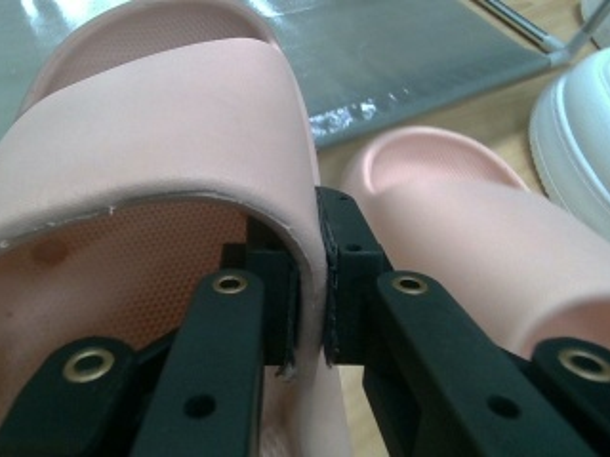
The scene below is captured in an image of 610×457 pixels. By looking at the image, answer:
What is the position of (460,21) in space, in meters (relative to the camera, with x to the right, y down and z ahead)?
(0.134, -0.180, 0.370)

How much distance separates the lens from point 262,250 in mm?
86

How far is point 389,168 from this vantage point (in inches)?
8.43

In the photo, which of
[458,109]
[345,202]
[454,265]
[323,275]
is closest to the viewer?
[323,275]

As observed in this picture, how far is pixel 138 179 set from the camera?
78mm

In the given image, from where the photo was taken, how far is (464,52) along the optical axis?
34.2cm

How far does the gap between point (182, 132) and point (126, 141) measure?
1.2 centimetres

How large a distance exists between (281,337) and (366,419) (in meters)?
0.113

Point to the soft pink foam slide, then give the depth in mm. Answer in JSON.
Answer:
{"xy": [153, 143], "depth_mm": 87}

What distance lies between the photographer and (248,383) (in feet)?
0.177

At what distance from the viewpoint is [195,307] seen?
69mm

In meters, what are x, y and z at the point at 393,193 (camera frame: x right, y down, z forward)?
(0.038, -0.015, 0.185)

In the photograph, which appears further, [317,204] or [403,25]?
[403,25]

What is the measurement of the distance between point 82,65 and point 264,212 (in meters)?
0.126

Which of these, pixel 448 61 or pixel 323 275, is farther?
pixel 448 61

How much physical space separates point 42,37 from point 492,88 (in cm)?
32.6

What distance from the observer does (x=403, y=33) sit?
0.343 m

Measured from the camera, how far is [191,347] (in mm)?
60
